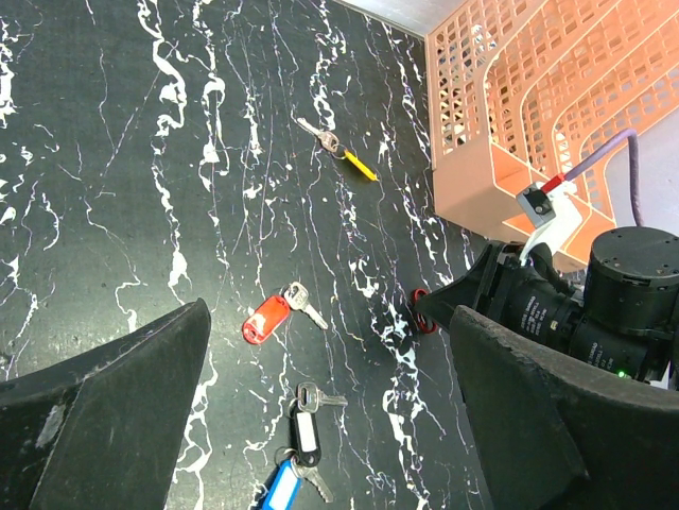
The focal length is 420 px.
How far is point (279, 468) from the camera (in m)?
0.32
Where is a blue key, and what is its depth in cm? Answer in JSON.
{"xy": [281, 494], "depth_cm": 30.7}
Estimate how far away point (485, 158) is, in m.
0.48
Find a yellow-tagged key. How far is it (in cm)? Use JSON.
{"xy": [352, 158], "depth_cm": 45.5}
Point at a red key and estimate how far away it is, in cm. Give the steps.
Pixel: (267, 318)
Endpoints: (246, 340), (285, 300)
Apparent size = √((285 - 246)² + (340 - 300)²) = 56 px
Real size ≈ 4.8 cm
Depth = focal length × real size / apparent size = 420 × 4.8 / 56 = 36.0 cm
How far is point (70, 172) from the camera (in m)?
0.29
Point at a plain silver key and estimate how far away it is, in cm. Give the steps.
Pixel: (295, 294)
Endpoints: (289, 285), (316, 324)
Apparent size = √((316 - 289)² + (324 - 285)²) = 47 px
Real size ≈ 4.3 cm
Depth = focal length × real size / apparent size = 420 × 4.3 / 47 = 38.4 cm
